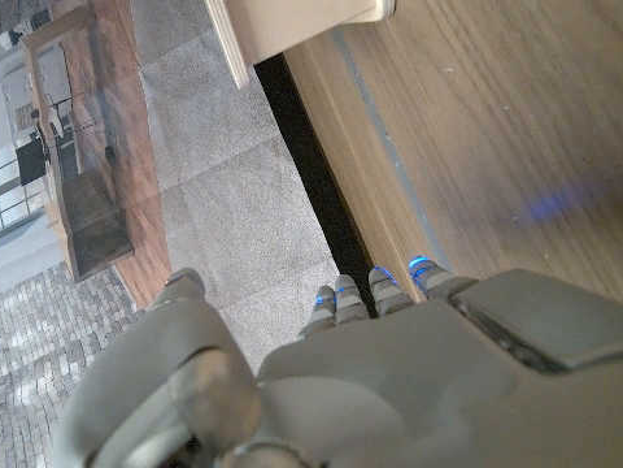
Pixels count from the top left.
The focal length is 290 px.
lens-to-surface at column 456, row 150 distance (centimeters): 19
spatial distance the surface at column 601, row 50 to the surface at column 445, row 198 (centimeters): 12
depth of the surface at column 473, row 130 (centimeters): 17
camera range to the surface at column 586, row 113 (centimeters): 12
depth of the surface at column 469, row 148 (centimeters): 18
